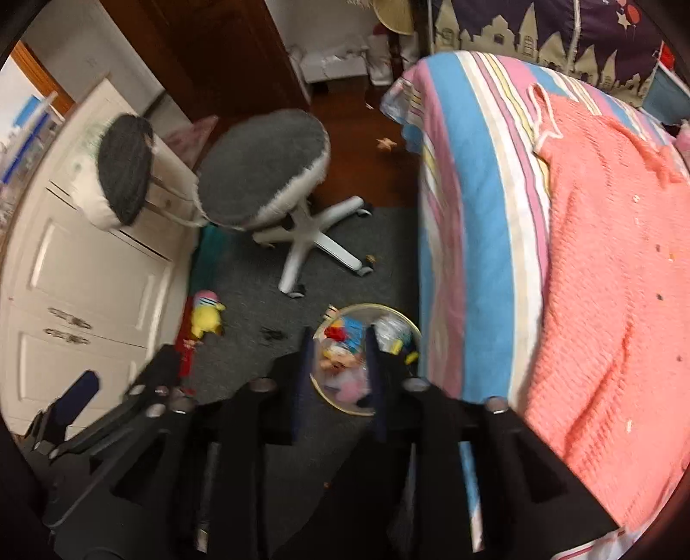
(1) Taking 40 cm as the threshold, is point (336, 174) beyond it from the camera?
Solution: Yes
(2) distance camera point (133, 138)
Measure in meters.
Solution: Approximately 0.373 m.
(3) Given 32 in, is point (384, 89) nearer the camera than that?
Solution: No
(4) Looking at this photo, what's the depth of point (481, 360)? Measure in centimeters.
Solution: The depth is 24.5 cm.
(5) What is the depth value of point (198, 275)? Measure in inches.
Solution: I'd estimate 36.3 in.
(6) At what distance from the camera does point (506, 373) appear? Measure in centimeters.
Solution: Roughly 21.4 cm.
